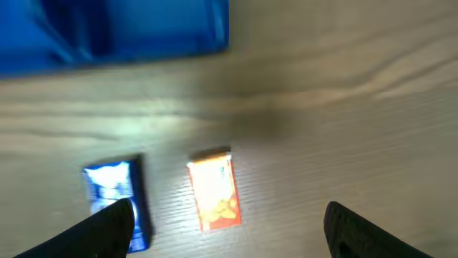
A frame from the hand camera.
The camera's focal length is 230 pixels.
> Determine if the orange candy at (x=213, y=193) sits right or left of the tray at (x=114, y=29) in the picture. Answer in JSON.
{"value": "right"}
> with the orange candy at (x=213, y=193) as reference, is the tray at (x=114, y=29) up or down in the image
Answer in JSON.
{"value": "up"}
